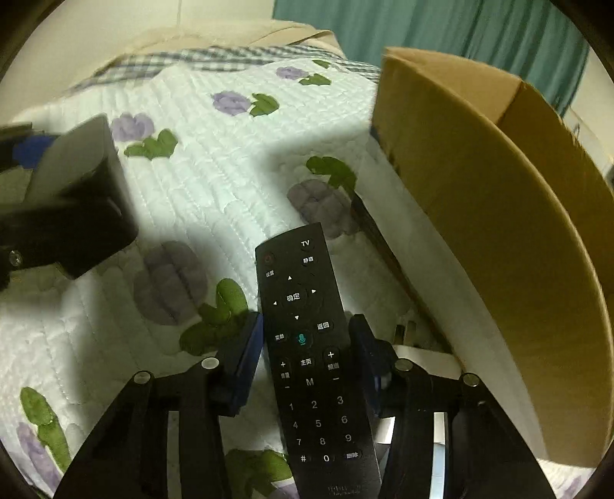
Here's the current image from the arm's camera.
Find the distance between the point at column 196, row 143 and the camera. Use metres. That's 0.14 metres.
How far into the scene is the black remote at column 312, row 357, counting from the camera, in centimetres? Close to 9 centimetres.
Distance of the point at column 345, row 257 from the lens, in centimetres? Roughly 13 centimetres.
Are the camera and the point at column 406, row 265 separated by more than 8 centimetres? yes
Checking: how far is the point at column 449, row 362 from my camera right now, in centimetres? The camera is 9 centimetres from the point at column 449, row 362.
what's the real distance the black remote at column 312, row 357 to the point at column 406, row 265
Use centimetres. About 6 centimetres, straight-line.
